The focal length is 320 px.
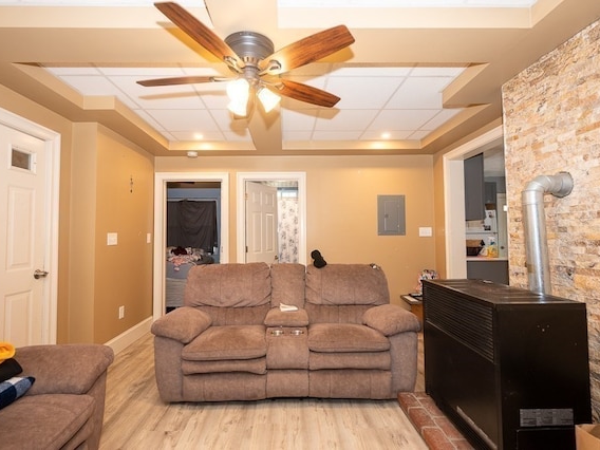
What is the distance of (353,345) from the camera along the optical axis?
220cm

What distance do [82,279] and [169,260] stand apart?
96.1 inches

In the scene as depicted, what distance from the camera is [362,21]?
5.62 ft

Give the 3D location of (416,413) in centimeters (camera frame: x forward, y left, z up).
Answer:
(202, -73, -118)

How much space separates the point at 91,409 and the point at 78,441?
0.12 m

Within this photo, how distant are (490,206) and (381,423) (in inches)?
188

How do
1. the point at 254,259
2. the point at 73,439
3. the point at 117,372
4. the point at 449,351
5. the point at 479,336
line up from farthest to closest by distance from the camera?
the point at 254,259, the point at 117,372, the point at 449,351, the point at 479,336, the point at 73,439

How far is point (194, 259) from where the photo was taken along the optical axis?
5.49m

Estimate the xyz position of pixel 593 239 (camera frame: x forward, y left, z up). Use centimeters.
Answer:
(179, -160, -8)

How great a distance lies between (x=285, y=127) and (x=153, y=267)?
2.54 metres

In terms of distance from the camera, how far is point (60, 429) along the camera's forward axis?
120 cm

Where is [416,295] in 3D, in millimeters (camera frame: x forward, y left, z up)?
(4135, -1495, -904)

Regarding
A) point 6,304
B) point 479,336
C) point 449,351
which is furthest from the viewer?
point 6,304

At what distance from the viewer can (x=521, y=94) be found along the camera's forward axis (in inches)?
89.9

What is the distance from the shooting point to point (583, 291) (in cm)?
185

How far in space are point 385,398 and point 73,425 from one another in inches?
74.1

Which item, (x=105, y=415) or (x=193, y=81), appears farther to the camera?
(x=105, y=415)

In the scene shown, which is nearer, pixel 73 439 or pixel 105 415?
pixel 73 439

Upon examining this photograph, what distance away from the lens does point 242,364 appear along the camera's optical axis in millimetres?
2155

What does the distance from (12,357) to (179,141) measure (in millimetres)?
3039

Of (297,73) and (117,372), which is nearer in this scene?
(297,73)

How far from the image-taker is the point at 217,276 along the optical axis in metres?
2.83

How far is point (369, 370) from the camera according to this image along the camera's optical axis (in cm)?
225
